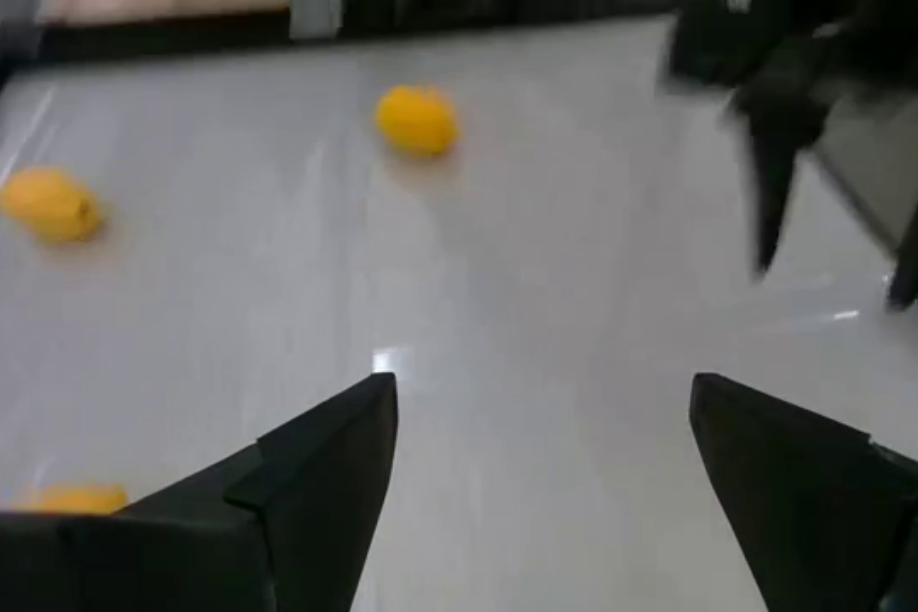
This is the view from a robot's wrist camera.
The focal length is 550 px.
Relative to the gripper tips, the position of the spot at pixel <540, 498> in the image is lower.
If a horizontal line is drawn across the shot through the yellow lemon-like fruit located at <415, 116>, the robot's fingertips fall below it.
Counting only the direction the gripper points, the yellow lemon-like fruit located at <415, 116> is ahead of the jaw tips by 0.371m.
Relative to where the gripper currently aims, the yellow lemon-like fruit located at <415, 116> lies 0.077m left and 0.052m up.
